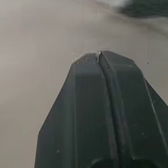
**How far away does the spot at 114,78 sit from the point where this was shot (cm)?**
7.3 cm

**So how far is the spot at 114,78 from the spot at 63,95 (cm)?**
1.2 cm

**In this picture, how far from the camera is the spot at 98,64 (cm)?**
8.0 cm

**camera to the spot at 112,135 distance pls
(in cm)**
6.2 cm

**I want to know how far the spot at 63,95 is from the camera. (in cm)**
7.2 cm

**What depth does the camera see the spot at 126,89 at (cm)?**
7.1 cm

